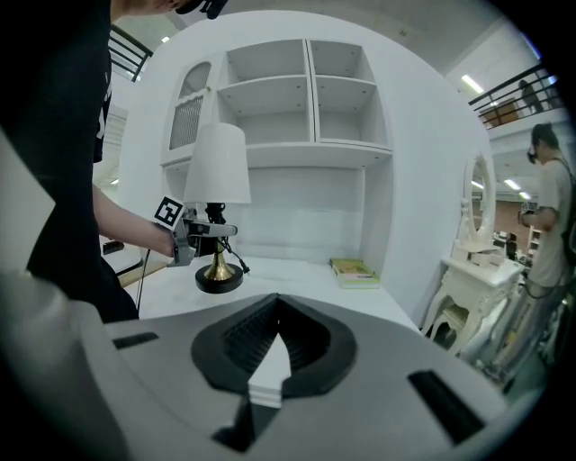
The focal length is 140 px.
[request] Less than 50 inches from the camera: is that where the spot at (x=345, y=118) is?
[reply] Yes.
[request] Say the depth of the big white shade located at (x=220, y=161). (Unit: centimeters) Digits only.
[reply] 25.9
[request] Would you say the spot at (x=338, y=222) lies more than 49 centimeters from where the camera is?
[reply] Yes.
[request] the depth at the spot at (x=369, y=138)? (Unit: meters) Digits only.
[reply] 0.522
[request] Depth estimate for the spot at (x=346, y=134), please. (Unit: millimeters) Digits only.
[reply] 616
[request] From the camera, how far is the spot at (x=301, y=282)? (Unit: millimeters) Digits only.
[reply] 520
